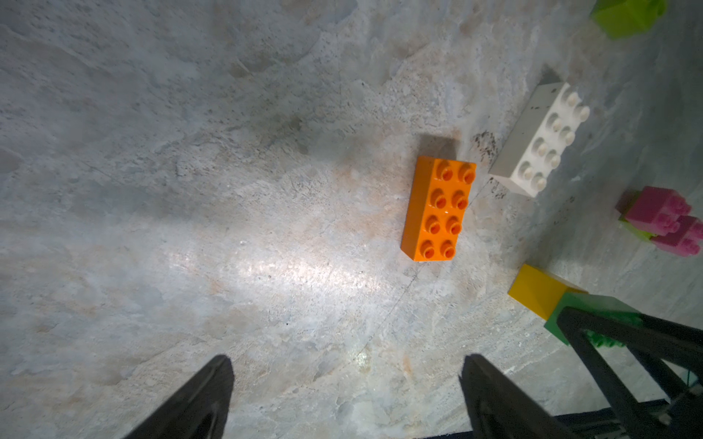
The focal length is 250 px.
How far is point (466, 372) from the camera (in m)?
0.09
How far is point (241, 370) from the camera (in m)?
0.17
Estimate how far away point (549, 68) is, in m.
0.17
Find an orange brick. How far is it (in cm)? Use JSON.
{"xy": [443, 180], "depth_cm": 14.7}
